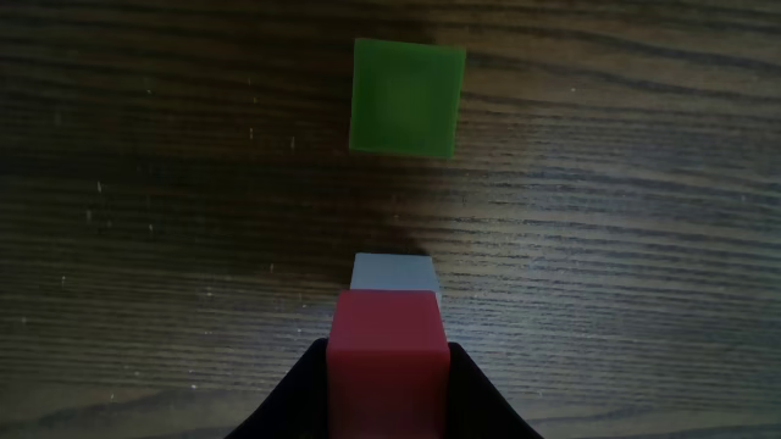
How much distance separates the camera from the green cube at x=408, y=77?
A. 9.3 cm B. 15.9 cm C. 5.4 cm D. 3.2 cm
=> A
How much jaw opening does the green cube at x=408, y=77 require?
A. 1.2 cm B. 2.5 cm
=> B
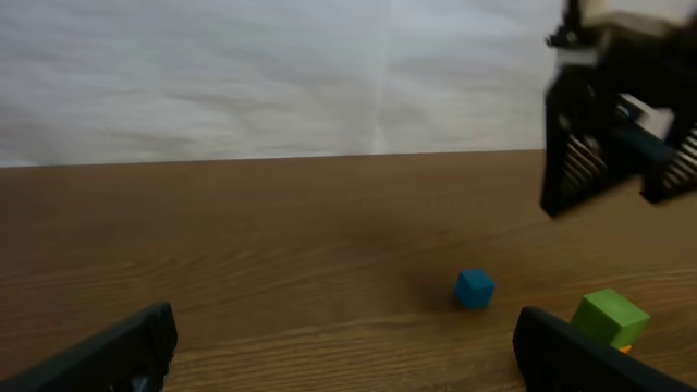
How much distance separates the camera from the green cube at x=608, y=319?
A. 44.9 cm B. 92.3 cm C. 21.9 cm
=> C
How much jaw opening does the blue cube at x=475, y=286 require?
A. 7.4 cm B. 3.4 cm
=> B
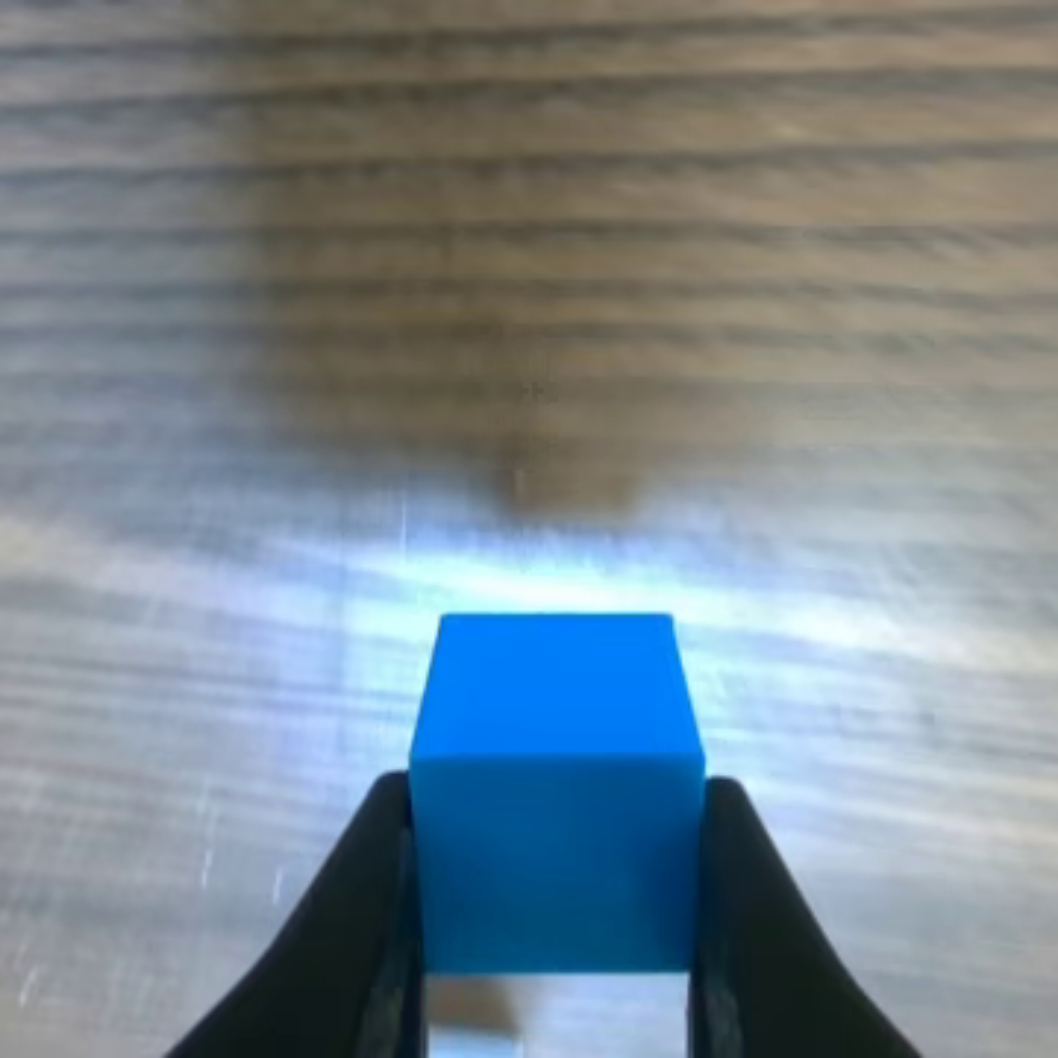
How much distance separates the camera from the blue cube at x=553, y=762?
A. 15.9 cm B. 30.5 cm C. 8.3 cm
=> C
